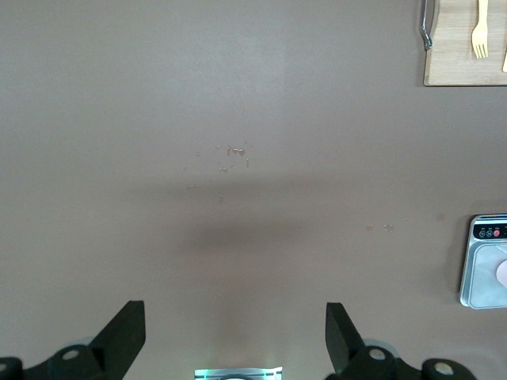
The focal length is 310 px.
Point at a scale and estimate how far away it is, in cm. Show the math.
Location: (486, 265)
Endpoints: (483, 215), (483, 309)
Size in the image = 309 − 215 = 94 px
Actual size ≈ 19.8 cm
Distance = focal length × actual size / size in the image = 310 × 19.8 / 94 = 65.3 cm
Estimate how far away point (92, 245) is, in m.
0.59
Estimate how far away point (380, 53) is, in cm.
53.1
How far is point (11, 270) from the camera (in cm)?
59.9
